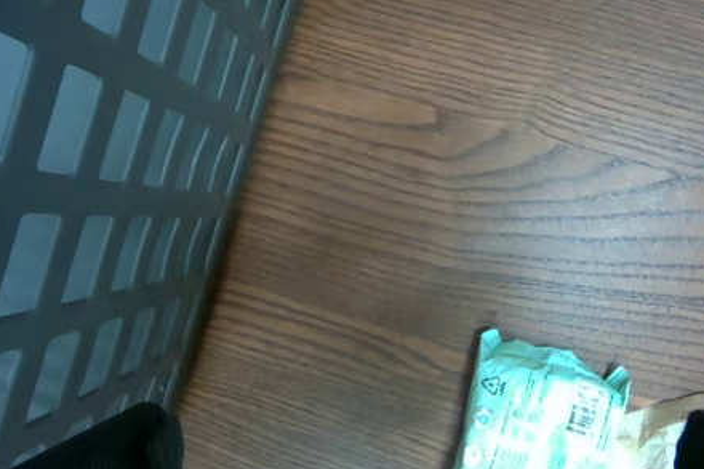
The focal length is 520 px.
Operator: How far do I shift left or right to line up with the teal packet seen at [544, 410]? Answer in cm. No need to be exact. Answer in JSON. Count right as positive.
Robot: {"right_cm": 6}
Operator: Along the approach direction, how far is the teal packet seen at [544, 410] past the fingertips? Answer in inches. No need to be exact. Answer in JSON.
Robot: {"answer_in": 5}
